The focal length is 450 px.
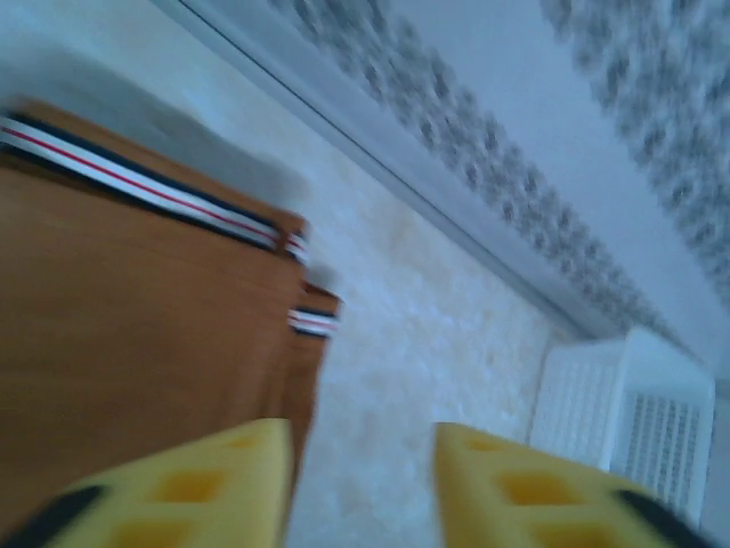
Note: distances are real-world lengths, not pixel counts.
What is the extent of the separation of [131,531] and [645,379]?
78.9 centimetres

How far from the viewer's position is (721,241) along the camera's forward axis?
0.34m

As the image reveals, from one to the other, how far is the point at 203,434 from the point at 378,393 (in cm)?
16.9

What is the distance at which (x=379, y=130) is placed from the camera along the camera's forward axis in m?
0.35

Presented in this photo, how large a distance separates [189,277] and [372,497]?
26.0cm

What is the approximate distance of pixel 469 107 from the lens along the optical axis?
0.29m

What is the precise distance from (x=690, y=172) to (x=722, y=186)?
0.076 feet

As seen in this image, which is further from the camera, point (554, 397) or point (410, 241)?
point (554, 397)

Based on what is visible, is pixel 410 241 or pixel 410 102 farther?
pixel 410 241

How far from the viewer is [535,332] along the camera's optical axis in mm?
535

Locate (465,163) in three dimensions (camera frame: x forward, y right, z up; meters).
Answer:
(0.359, 0.087, 0.091)

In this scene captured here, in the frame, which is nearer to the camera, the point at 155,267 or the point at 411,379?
the point at 155,267

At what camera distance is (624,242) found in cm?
38.7

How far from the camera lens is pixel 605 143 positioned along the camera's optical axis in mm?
283

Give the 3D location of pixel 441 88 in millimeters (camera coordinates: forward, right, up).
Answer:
(286, 54, 121)

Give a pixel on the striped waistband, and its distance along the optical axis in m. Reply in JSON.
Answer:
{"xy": [172, 200], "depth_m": 0.229}

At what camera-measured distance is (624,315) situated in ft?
1.79

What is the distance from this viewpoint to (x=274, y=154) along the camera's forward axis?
31.4 cm
